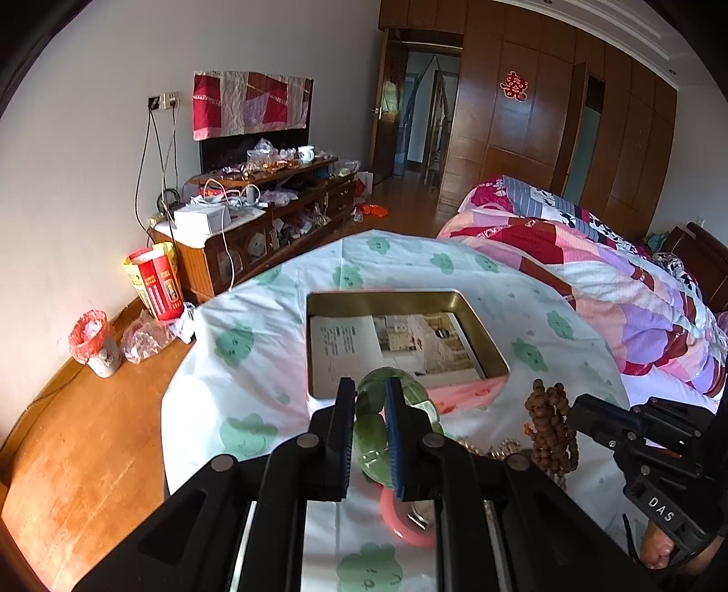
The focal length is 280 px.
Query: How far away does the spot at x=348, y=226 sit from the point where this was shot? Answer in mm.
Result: Roughly 2088 millimetres from the viewpoint.
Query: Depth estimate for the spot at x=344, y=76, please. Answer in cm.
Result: It's about 181.8 centimetres away.
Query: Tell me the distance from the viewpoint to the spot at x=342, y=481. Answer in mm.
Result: 67 millimetres, roughly.
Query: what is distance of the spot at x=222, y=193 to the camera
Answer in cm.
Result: 112.5 centimetres.
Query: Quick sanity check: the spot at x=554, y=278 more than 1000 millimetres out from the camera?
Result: No
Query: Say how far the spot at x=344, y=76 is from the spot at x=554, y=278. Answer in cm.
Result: approx 245.8 centimetres
